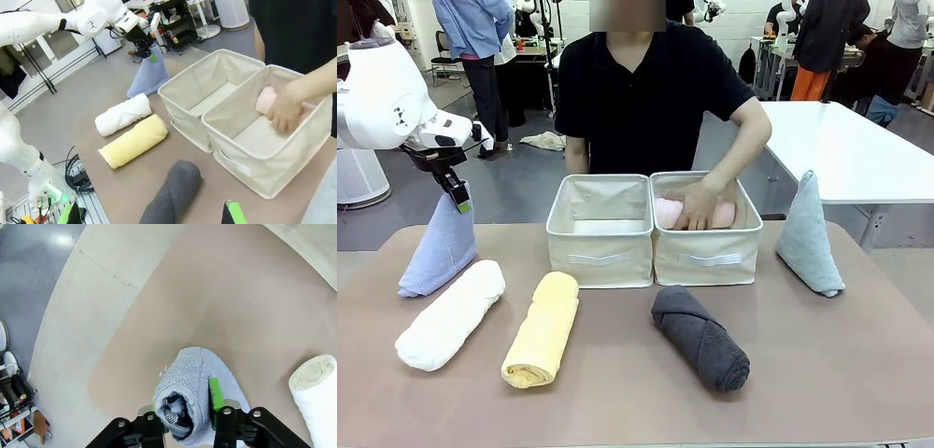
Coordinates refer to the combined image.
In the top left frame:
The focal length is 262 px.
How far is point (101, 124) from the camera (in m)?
0.94
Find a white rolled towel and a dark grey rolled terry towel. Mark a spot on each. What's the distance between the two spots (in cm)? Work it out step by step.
White rolled towel: pixel (123, 113), depth ≈ 93.1 cm
Dark grey rolled terry towel: pixel (171, 200), depth ≈ 57.6 cm
Gap across the image ≈ 26.7 cm
Depth gap = 93.1 − 57.6 = 35.5 cm
Distance = √(gap across the image² + depth gap²) = √(26.7² + 35.5²) = 44.4 cm
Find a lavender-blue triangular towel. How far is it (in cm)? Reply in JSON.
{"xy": [149, 78], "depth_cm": 101.9}
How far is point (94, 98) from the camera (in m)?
3.20
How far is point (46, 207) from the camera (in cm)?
100.3
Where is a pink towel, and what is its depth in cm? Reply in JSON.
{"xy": [267, 98], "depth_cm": 66.6}
